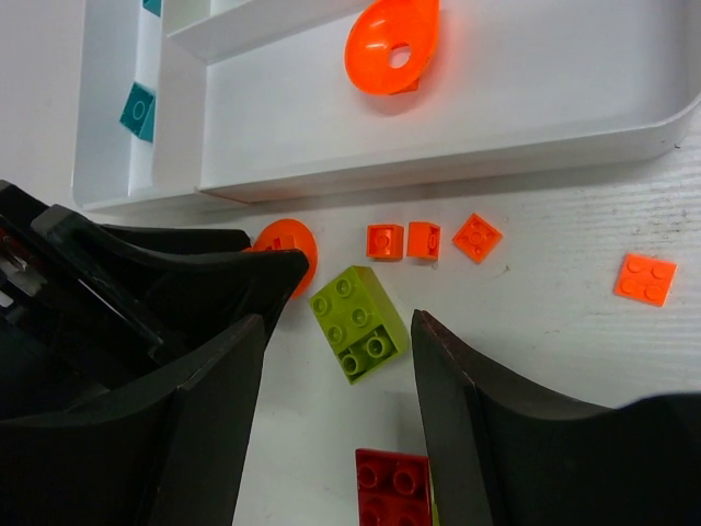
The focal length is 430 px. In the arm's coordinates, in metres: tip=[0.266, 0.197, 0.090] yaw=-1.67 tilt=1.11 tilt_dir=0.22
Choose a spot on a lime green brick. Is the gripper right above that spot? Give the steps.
Lime green brick: pixel (357, 321)
Where the gripper would land: (418, 323)
Error right in the image ≈ -0.022 m
Error up in the image ≈ 0.001 m
Image right, in the arm's axes = (cos(yaw), sin(yaw)) = (cos(-1.67), sin(-1.67)) = (-0.099, -0.995)
Image up, in the arm's axes = (-sin(yaw), cos(yaw)) = (0.995, -0.099)
Move = error right × image right + error up × image up = -0.022 × (-0.099, -0.995) + 0.001 × (0.995, -0.099) = (0.003, 0.022) m
Goal = tip + move = (0.266, 0.197) + (0.003, 0.022) = (0.269, 0.219) m
Length of the move = √(0.003² + 0.022²) = 0.022 m
Lined up (within 0.02 m)? 0.022 ≥ 0.02, so no
